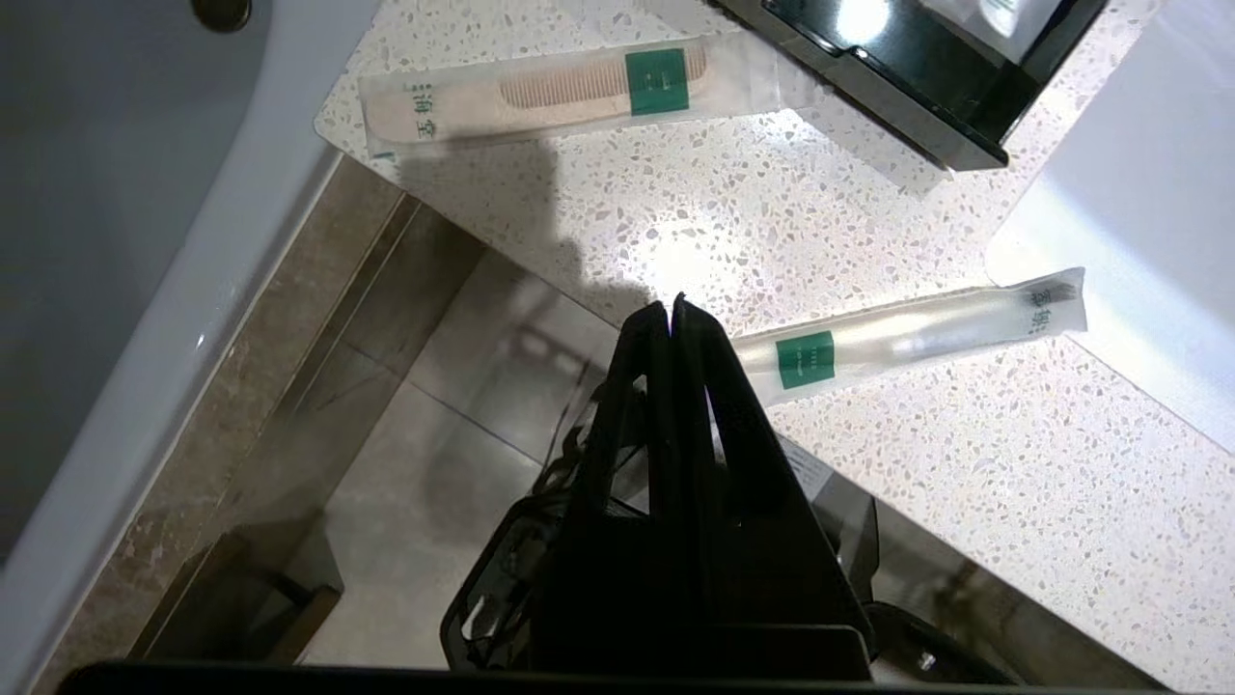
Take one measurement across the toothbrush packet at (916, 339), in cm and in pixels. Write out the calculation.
Real size ≈ 3.2 cm
Edge pixels: (908, 301), (922, 362)
Apparent size = √((922 - 908)² + (362 - 301)²) = 63 px
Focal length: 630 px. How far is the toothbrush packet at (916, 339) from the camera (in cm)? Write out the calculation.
Depth = focal length × real size / apparent size = 630 × 3.2 / 63 = 32.0 cm
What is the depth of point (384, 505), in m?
1.246
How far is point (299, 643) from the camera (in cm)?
111.1
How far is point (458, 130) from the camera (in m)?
0.298
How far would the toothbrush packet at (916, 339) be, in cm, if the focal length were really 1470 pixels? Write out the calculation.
Depth = focal length × real size / apparent size = 1470 × 3.2 / 63 = 74.7 cm
